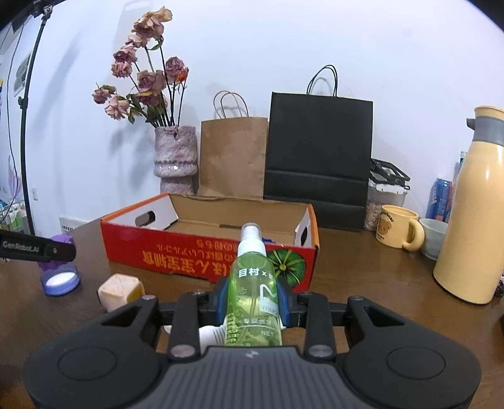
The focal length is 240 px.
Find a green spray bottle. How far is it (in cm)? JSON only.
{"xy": [254, 293], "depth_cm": 11.7}
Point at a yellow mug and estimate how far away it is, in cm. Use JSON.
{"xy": [398, 230], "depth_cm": 43.6}
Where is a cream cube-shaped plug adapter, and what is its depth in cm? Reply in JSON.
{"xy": [121, 291], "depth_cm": 21.8}
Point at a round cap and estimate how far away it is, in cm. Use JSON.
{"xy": [60, 280], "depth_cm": 25.4}
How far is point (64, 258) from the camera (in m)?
0.154
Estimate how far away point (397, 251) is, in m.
0.432
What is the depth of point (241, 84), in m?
0.605
